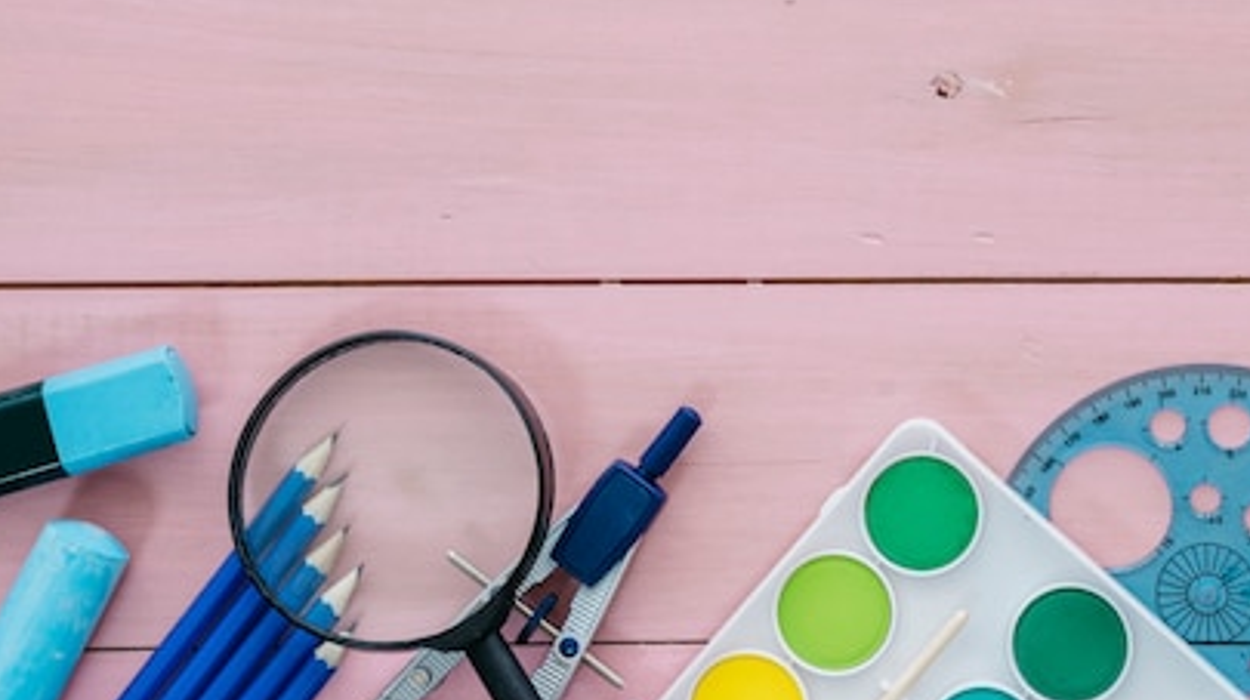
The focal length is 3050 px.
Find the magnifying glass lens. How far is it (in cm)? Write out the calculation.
Pixel: (402, 479)
Edges: (331, 346), (467, 639)
Apparent size = sqrt((467 - 331)^2 + (639 - 346)^2) = 323 px
Real size ≈ 7.4 cm
Depth = focal length * real size / apparent size = 3050 * 7.4 / 323 = 69.9 cm
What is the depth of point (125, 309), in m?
0.72
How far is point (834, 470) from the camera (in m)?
0.71
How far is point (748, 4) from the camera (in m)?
0.72
